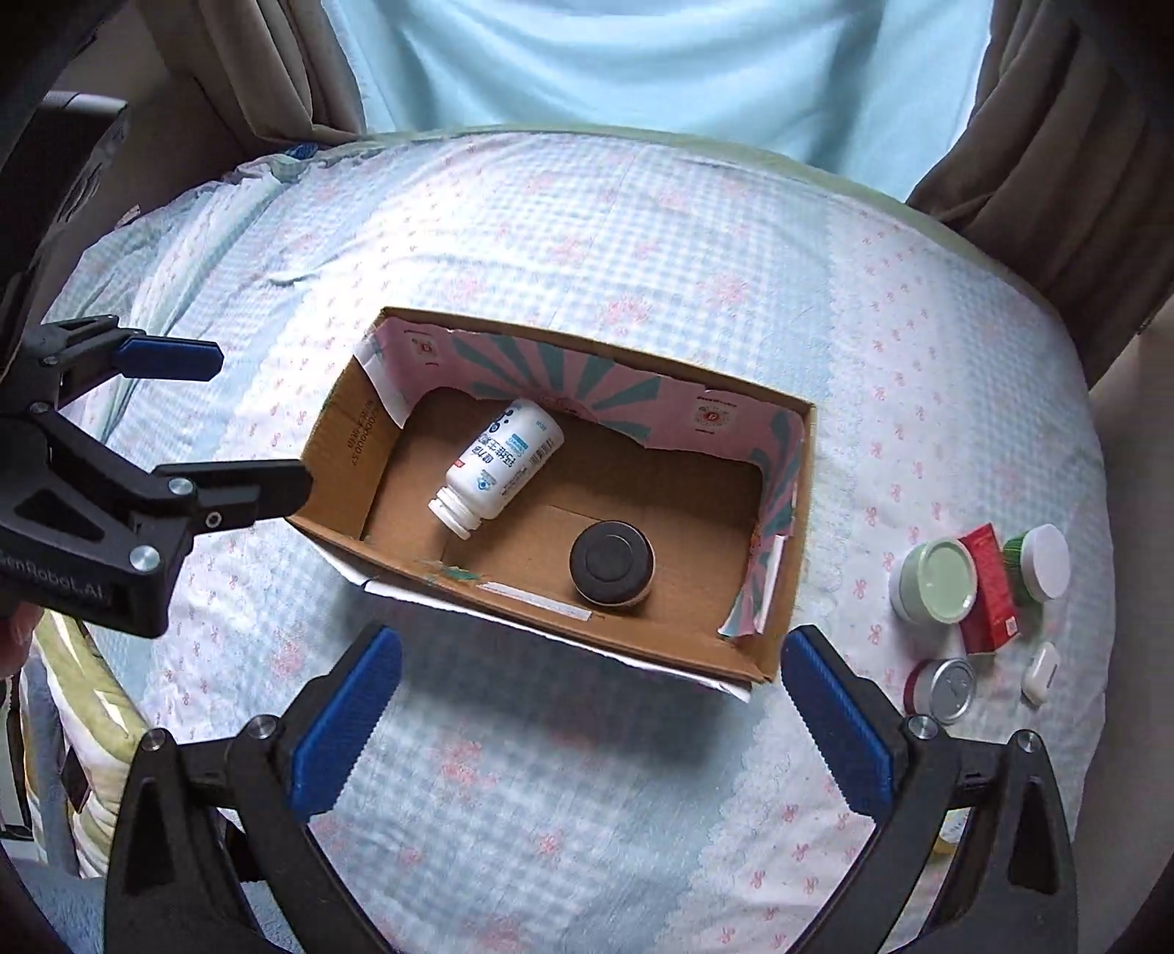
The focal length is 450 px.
(1) Width across the black round lid at (x=609, y=555), please.
Solution: The width across the black round lid at (x=609, y=555) works out to 5.2 centimetres.
